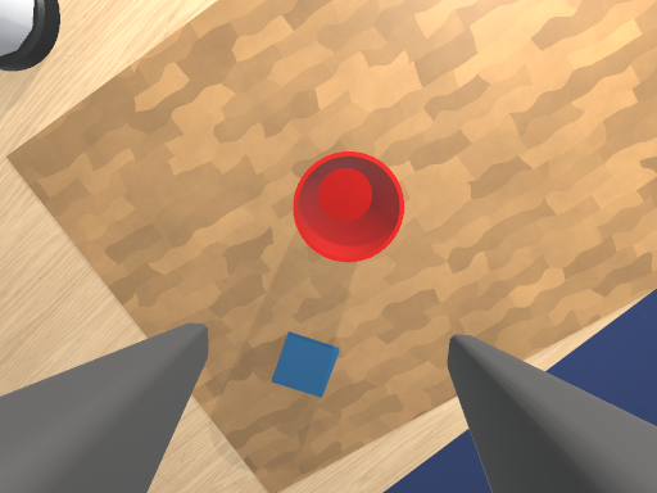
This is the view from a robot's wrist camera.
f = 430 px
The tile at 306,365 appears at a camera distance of 15.4 in.
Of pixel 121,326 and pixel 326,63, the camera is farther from pixel 121,326.
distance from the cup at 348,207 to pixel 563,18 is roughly 8.7 in
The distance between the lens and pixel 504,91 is 13.5 in.
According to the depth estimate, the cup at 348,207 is 14.3 in from the camera.
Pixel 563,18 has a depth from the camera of 13.0 in.
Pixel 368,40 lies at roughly 13.3 in from the camera.
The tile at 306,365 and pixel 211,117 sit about 9.1 in from each other.
